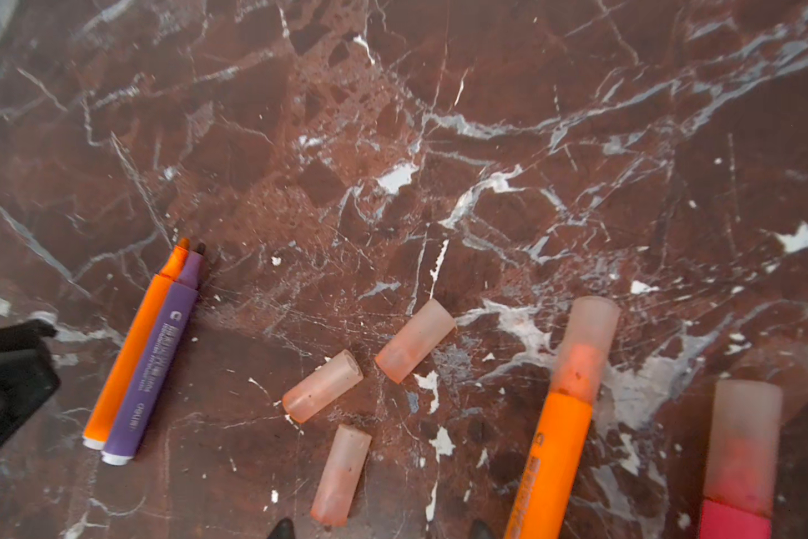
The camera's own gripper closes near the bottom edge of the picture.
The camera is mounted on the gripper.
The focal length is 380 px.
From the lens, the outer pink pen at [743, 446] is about 11.2 centimeters away.
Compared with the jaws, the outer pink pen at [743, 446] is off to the right.
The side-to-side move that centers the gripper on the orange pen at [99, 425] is 15.1 centimeters to the left.
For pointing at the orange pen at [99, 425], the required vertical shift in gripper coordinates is down.
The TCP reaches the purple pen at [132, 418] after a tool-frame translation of 13.1 centimeters to the left, 4.8 centimeters down and 10.1 centimeters forward.
